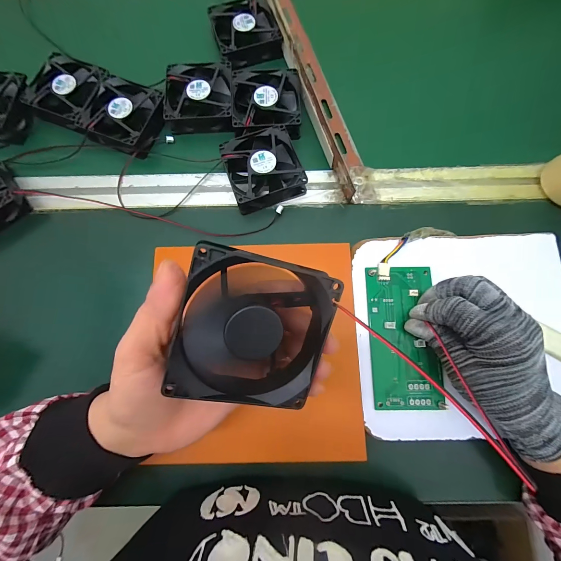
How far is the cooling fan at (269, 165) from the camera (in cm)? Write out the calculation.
Opposite edges: (251, 131), (277, 204)
Actual size ≈ 8.8 cm
Apparent size = √((277 − 251)² + (204 − 131)²) = 77 px
Focal length ≈ 280 px
Depth = focal length × actual size ÷ apparent size = 280 × 8.8 ÷ 77 = 32.0 cm
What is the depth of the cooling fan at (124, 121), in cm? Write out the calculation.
Opposite edges: (89, 105), (161, 130)
Actual size ≈ 9.2 cm
Apparent size = √((161 − 89)² + (130 − 105)²) = 76 px
Depth = focal length × actual size ÷ apparent size = 280 × 9.2 ÷ 76 = 33.9 cm
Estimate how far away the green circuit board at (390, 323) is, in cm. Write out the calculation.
Opposite edges: (399, 267), (410, 410)
Actual size ≈ 13.8 cm
Apparent size = √((410 − 399)² + (410 − 267)²) = 143 px
Depth = focal length × actual size ÷ apparent size = 280 × 13.8 ÷ 143 = 27.0 cm
